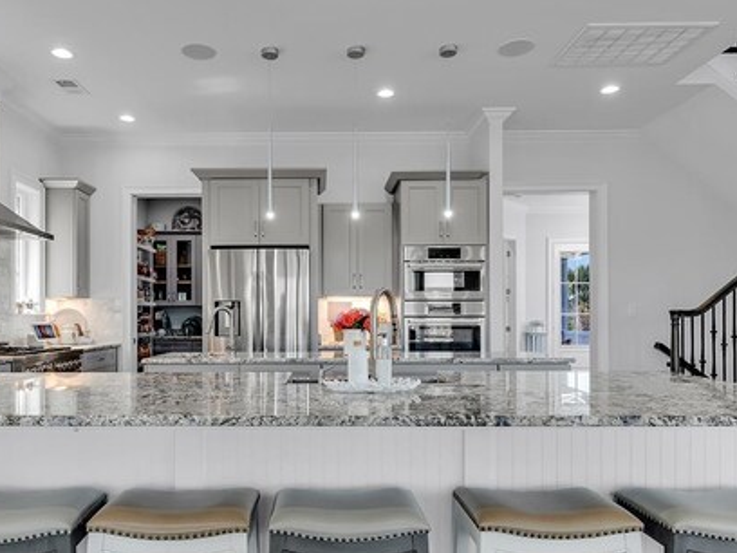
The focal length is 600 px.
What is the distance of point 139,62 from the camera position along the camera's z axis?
4.09 m

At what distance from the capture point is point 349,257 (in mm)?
6027

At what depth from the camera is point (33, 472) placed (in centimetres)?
193

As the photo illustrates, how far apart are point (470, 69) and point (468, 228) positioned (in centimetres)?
148

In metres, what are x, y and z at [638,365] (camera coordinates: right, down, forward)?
(2.60, 0.86, 5.81)

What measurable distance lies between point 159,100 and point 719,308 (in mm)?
5481

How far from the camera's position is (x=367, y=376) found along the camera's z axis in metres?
2.02

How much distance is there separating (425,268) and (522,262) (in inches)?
138

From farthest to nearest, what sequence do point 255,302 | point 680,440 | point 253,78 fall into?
point 255,302 > point 253,78 > point 680,440

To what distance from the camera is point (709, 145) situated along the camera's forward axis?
5.36 m

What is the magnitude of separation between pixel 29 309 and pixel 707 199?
6.39 meters

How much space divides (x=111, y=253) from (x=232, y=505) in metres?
4.80

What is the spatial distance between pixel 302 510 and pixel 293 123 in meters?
4.50

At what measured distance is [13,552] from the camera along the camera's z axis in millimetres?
1524

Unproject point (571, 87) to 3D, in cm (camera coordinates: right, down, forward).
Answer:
(158, -147, 471)

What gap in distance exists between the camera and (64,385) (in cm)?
203

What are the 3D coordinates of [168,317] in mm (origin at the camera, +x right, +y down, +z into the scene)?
(-2668, 544, 7891)

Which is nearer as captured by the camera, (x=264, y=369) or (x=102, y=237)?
(x=264, y=369)

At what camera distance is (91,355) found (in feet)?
16.9

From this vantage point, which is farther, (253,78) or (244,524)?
(253,78)

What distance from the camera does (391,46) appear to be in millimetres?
3900

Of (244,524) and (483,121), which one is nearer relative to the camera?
(244,524)

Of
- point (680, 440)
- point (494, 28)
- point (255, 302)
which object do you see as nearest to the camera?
point (680, 440)
